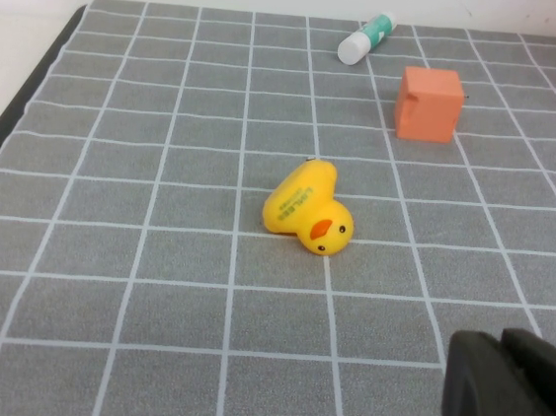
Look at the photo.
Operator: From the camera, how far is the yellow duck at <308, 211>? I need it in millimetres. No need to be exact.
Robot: The depth is 302 mm.
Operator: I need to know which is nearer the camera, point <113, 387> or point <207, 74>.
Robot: It looks like point <113, 387> is nearer.
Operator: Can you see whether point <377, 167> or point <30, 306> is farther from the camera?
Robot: Point <377, 167>, by depth.
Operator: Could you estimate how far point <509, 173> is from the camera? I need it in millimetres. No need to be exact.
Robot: Around 396 mm.
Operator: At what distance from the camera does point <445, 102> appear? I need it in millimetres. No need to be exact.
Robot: It's about 398 mm away.
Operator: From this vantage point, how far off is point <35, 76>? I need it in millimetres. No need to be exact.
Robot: Estimated at 442 mm.
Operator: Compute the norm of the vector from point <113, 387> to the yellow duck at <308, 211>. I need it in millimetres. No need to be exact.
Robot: About 125 mm.
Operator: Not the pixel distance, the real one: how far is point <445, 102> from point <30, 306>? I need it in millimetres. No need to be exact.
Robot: Looks like 281 mm.
